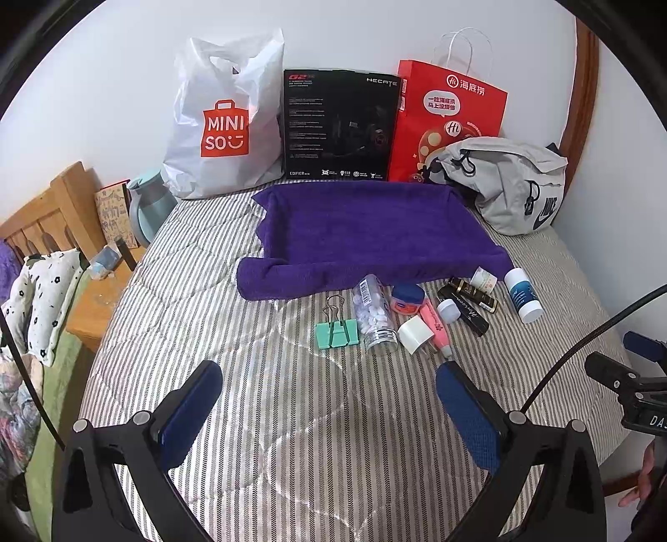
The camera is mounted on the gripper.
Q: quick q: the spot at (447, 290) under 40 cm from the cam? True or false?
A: True.
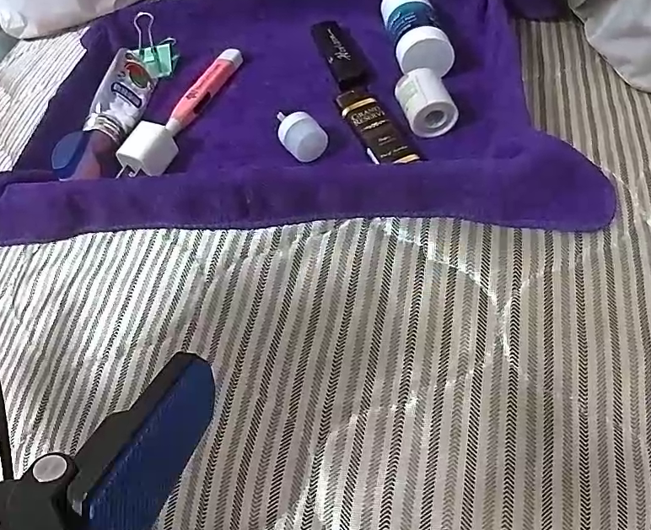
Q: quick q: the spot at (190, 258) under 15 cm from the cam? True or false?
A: False.
